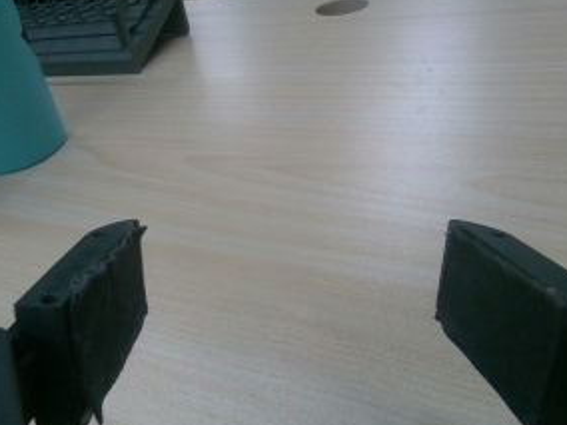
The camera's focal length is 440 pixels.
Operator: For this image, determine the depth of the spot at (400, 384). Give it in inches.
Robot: Looks like 5.2 in.
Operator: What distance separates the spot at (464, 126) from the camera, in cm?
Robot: Roughly 23.0 cm.
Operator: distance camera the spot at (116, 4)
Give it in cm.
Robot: Looks like 35.5 cm.
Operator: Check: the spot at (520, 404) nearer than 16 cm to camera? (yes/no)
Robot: yes
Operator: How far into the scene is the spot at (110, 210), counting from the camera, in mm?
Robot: About 220 mm from the camera.
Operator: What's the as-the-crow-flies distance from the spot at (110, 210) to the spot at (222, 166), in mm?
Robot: They're about 63 mm apart.
